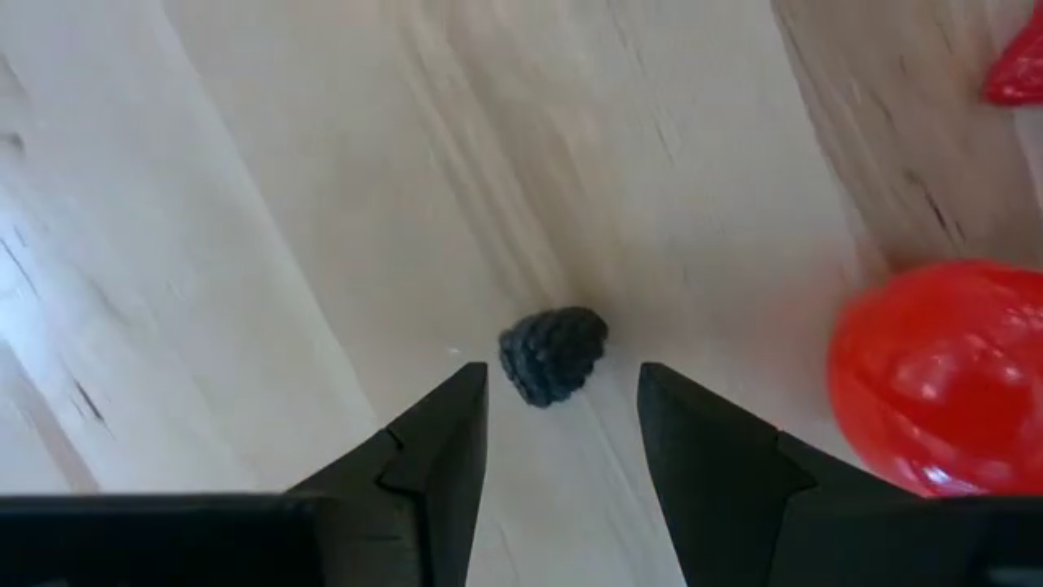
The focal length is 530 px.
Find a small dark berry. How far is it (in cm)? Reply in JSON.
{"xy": [554, 354], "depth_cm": 12.6}
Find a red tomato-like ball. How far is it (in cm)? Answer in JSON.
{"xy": [944, 375], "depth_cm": 10.8}
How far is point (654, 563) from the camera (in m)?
0.154
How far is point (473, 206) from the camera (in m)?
0.137
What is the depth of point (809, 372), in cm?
14.1
